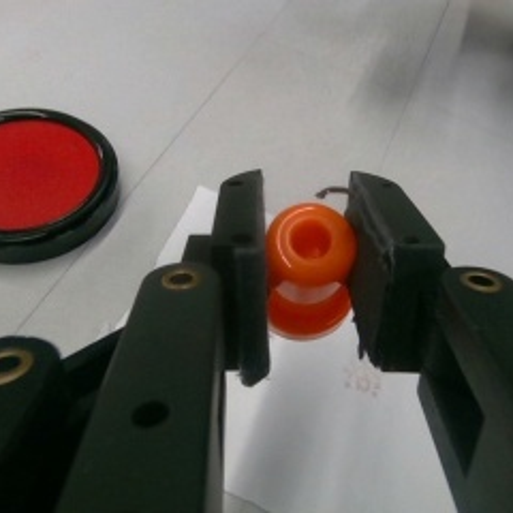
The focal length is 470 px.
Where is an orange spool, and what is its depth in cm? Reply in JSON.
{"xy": [308, 234], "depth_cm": 10.3}
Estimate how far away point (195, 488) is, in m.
0.043
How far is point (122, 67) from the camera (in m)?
0.234
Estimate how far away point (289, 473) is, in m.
0.145
